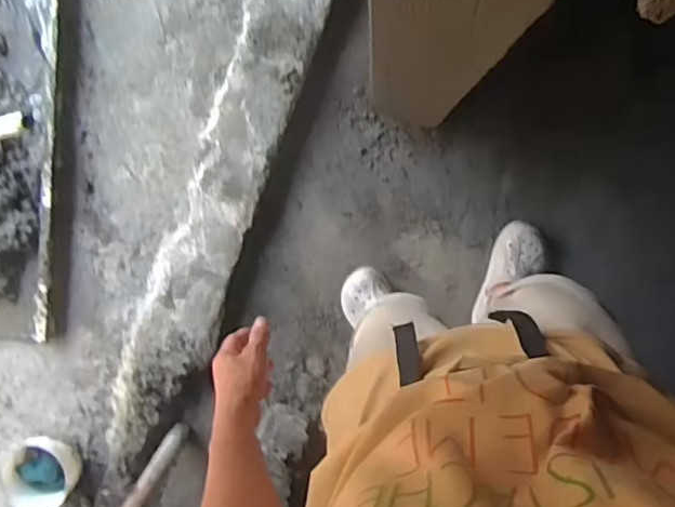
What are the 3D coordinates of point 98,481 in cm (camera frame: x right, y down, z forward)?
(-57.3, 55.1, 146.6)

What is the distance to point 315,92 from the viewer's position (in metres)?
1.345

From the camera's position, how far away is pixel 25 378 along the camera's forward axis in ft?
4.760

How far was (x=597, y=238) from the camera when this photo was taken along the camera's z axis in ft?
4.553

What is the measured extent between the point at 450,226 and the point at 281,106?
45.7 centimetres

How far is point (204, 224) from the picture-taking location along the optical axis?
1.362 m

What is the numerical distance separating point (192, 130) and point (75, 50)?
30.1cm

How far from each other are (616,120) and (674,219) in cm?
26.6

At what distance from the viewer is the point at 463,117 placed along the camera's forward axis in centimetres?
134.3

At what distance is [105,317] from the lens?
1432 millimetres

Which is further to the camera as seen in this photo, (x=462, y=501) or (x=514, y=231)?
(x=514, y=231)

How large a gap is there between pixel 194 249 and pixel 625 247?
998 millimetres

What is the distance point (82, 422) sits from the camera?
147.8 cm

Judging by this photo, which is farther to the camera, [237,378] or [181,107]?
[181,107]

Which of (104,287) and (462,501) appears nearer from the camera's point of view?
(462,501)

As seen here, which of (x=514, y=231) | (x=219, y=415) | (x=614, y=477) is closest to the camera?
(x=614, y=477)

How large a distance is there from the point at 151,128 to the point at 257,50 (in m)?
0.294

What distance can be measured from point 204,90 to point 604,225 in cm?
95.7

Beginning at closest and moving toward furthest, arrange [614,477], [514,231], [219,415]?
[614,477] → [219,415] → [514,231]

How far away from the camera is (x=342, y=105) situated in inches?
53.45

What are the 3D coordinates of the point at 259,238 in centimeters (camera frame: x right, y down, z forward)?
(-17.4, -3.3, 137.3)

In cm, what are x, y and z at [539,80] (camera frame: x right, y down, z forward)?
(43.4, -37.0, 130.6)

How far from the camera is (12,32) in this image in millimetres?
1361
